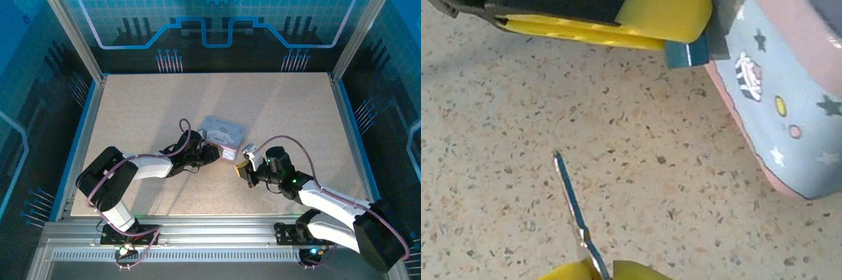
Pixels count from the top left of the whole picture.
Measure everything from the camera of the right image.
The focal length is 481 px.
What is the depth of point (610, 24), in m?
0.139
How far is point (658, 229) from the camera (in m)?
0.189
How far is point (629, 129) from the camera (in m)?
0.216
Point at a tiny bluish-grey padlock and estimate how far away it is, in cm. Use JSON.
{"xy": [689, 52], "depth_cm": 16.6}
